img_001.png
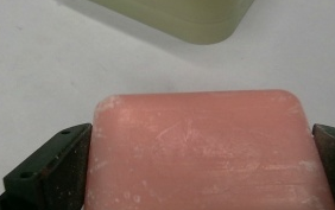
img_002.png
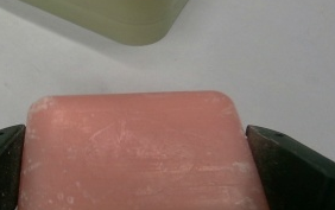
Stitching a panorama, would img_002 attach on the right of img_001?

yes

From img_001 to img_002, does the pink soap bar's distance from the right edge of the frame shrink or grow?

grow

